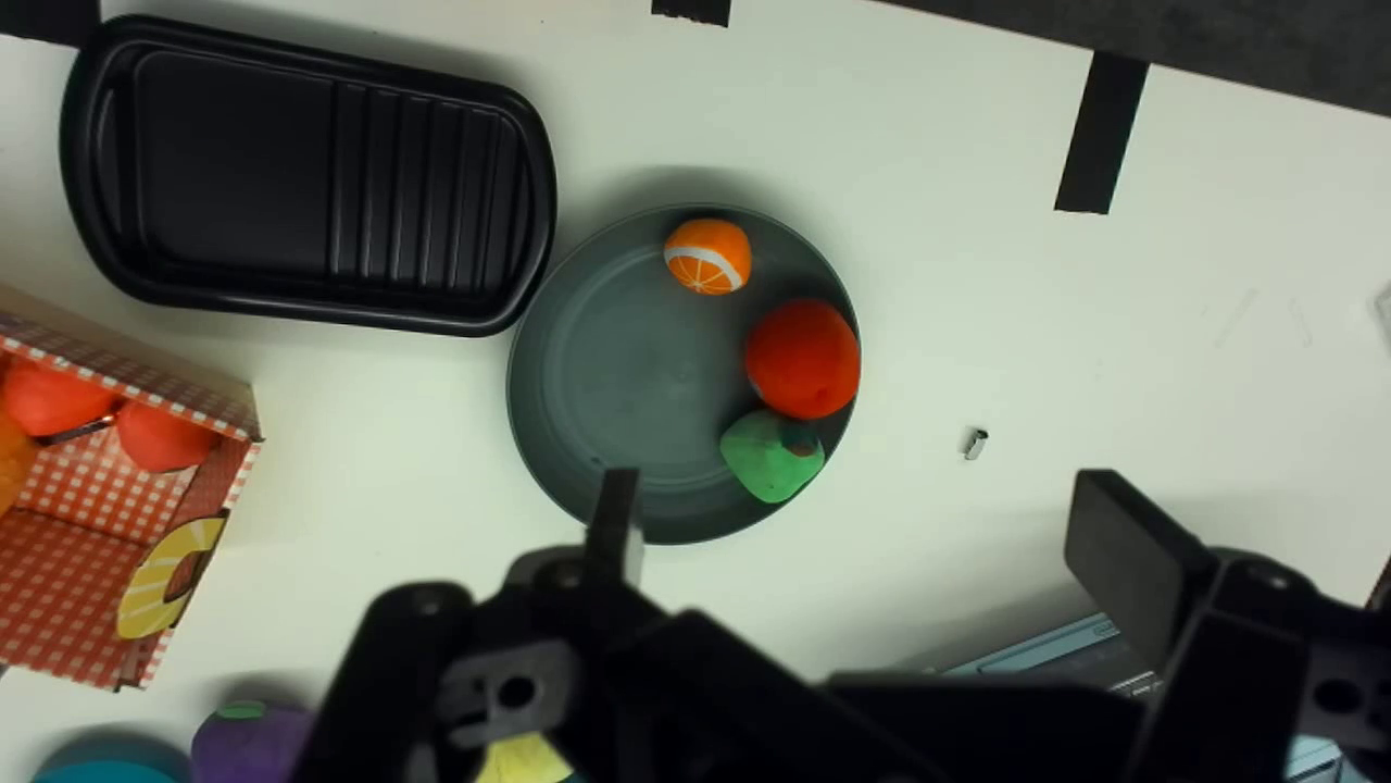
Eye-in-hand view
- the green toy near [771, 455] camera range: 54 centimetres
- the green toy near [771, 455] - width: 7 centimetres
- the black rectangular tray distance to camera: 47 centimetres
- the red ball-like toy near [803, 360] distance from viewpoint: 51 centimetres
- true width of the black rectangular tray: 15 centimetres
